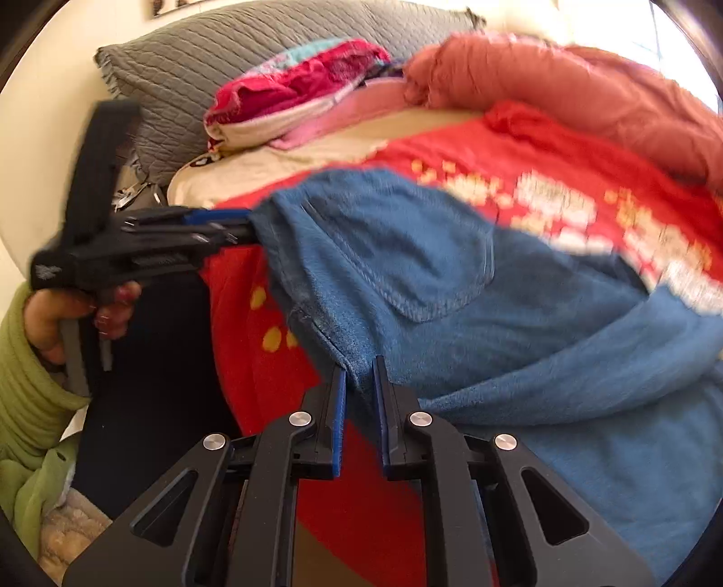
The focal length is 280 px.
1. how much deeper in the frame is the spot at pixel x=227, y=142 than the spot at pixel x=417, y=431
About 0.471 meters
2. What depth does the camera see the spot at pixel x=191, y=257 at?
About 0.131 meters
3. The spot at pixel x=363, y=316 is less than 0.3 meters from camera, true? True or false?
True
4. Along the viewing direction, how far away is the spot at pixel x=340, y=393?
About 0.093 meters
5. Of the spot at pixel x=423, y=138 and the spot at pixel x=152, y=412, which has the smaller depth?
The spot at pixel x=152, y=412
